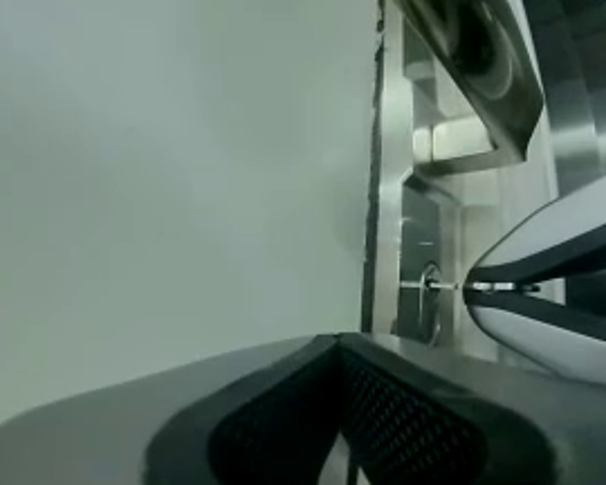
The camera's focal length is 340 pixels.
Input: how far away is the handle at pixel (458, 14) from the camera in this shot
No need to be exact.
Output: The depth of the handle at pixel (458, 14) is 65 millimeters.
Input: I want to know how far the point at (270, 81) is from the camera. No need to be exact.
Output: By my estimate, the point at (270, 81) is 104 millimeters from the camera.
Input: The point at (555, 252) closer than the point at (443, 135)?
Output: Yes
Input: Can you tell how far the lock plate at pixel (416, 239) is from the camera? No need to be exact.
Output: In this image, the depth of the lock plate at pixel (416, 239) is roughly 144 millimeters.
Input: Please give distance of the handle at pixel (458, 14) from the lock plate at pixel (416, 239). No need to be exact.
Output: Measured point to point, the handle at pixel (458, 14) and the lock plate at pixel (416, 239) are 96 millimeters apart.
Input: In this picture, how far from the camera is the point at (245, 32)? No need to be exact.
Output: The estimated depth of the point at (245, 32) from the camera is 96 millimeters.
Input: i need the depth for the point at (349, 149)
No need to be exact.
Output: The camera is separated from the point at (349, 149) by 133 millimeters.
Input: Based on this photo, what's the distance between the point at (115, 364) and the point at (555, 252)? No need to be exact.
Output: As the crow flies, the point at (115, 364) to the point at (555, 252) is 136 millimeters.
